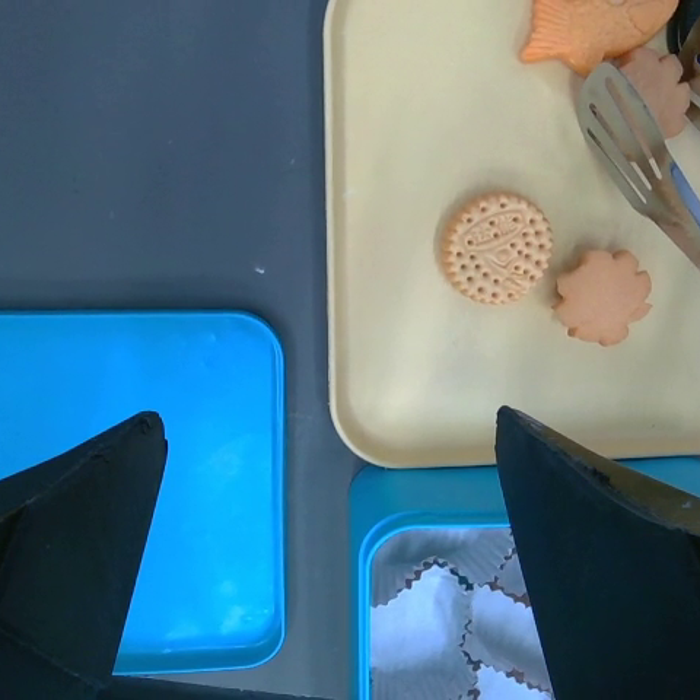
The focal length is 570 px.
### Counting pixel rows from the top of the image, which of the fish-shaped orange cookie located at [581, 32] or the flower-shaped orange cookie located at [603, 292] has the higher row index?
The flower-shaped orange cookie.

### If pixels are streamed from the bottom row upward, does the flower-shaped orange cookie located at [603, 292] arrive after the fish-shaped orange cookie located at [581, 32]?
No.

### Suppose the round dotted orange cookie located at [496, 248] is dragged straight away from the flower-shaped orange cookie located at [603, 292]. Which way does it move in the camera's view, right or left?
Left.

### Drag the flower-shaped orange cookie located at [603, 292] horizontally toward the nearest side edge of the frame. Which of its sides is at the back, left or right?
Left.

